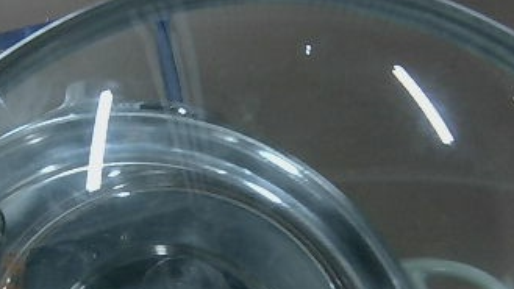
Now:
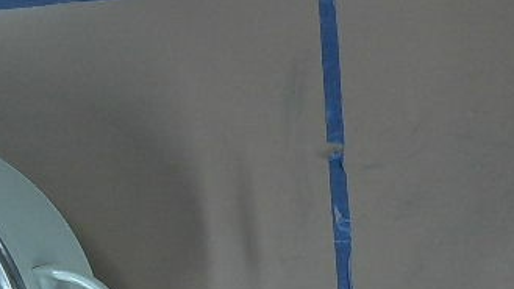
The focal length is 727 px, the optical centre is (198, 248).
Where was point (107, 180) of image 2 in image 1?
[379, 169]
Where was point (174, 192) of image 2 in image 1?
[459, 174]
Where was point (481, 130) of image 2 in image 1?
out of view
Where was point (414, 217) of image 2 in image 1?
out of view
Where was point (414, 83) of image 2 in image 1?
out of view
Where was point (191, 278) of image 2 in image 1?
[488, 269]
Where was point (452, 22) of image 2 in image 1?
out of view
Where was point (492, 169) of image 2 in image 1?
out of view
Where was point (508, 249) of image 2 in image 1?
out of view
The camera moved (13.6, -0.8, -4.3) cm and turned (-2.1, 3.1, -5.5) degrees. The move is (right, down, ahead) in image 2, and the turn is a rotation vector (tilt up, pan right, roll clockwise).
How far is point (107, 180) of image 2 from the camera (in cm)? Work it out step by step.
Match in image 1: (379, 169)
Lens distortion: small
Corrected for the turn = (379, 169) rotated by (2.1, -3.1, 5.5) degrees = (346, 159)
Parallax in x = 346 − 107 = 239 px
Pixels from centre = 346 − 198 = 148 px
Depth = (focal length × move right − pixels from centre × move ahead) ÷ parallax = (727 × 13.6 − 148 × (-4.3)) ÷ 239 = (9887.2 − (-636.4)) ÷ 239 = 10523.6 ÷ 239 = 44.0 cm
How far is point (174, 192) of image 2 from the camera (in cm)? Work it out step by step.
Match in image 1: (459, 174)
Lens distortion: small
Corrected for the turn = (459, 174) rotated by (2.1, -3.1, 5.5) degrees = (423, 172)
Parallax in x = 423 − 174 = 249 px
Pixels from centre = 423 − 198 = 225 px
Depth = (focal length × move right − pixels from centre × move ahead) ÷ parallax = (727 × 13.6 − 225 × (-4.3)) ÷ 249 = (9887.2 − (-967.5)) ÷ 249 = 10854.7 ÷ 249 = 43.6 cm
